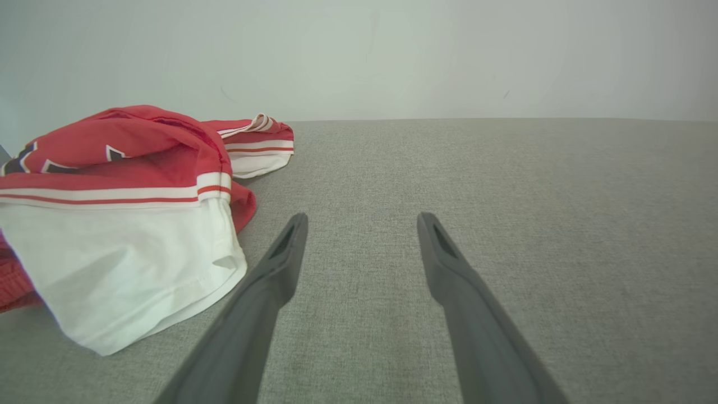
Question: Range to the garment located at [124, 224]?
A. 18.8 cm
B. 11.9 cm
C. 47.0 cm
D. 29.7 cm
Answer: A.

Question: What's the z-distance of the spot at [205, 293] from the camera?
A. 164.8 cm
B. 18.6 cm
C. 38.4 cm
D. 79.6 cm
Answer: B.

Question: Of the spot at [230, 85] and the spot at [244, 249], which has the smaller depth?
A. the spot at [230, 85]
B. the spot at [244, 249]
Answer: B.

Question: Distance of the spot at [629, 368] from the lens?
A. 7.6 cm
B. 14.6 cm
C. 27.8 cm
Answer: B.

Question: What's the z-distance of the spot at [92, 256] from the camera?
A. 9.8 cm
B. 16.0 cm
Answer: B.

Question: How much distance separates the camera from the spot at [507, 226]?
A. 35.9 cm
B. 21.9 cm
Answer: B.

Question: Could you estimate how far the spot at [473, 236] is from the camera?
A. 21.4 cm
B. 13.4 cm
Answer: A.

